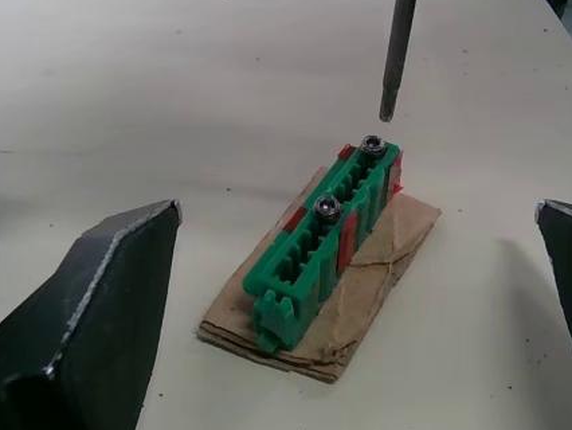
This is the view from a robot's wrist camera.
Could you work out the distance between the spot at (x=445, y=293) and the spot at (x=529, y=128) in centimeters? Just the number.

6.3

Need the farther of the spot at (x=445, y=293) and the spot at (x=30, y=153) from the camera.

spot at (x=30, y=153)

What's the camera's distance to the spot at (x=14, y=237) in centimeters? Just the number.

11.6

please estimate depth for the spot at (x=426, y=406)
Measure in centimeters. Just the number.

8.8

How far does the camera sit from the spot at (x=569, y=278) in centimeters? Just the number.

8.8

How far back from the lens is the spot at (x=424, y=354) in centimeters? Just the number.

9.4

